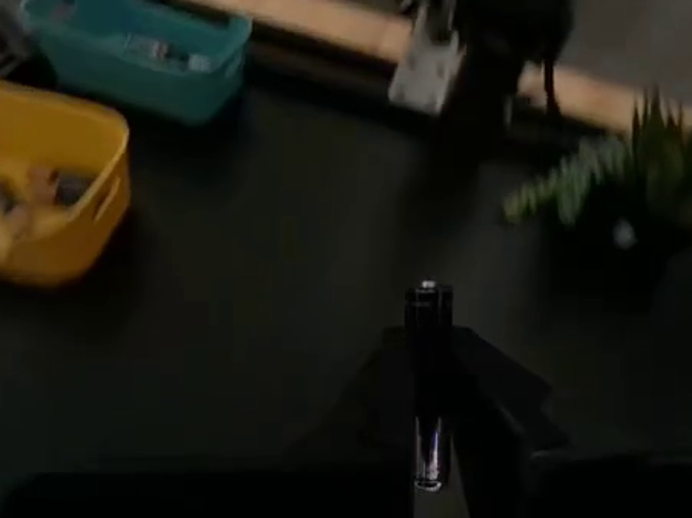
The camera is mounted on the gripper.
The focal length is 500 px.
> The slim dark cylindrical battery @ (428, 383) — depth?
3.7 inches
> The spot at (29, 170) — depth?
13.7 inches
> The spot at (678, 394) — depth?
12.5 inches
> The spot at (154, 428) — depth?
10.6 inches
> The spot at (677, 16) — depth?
103.1 inches
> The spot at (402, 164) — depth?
16.6 inches
